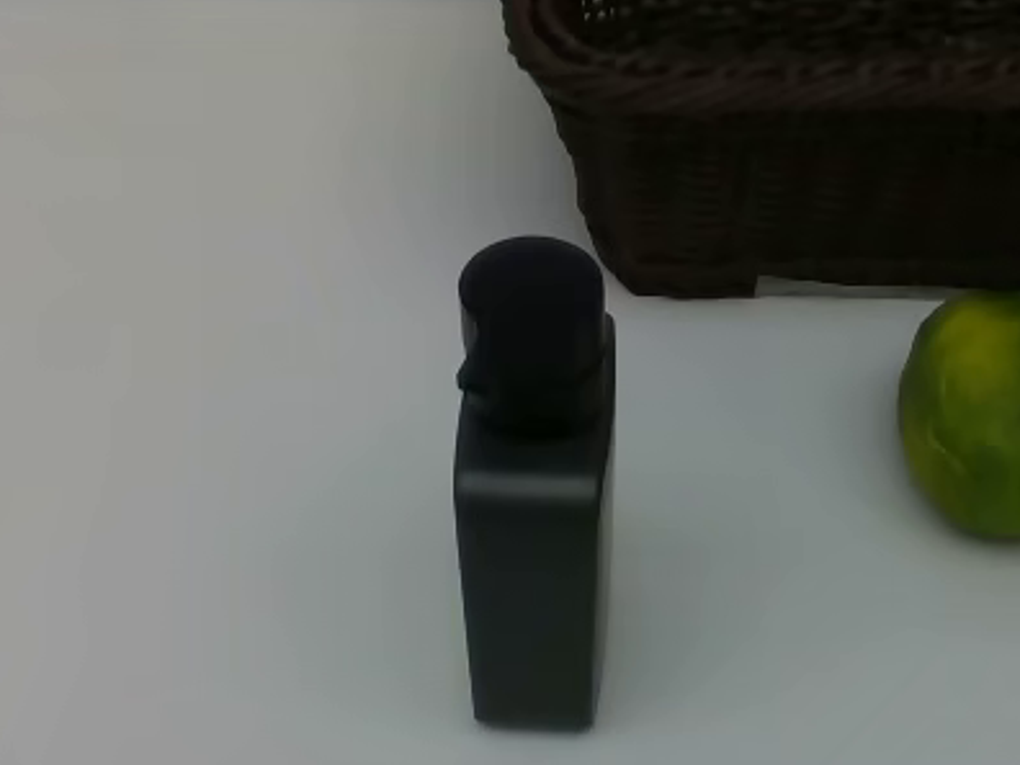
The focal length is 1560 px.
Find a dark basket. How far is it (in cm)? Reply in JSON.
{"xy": [954, 148], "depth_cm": 47.8}
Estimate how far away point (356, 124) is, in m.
0.595
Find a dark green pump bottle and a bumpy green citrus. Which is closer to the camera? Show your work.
Dark green pump bottle: at (537, 519), depth ≈ 35.1 cm
Bumpy green citrus: at (1016, 418), depth ≈ 44.5 cm
Compare the depths: 35.1 < 44.5
Answer: dark green pump bottle
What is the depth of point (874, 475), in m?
0.498
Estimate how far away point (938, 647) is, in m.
0.458
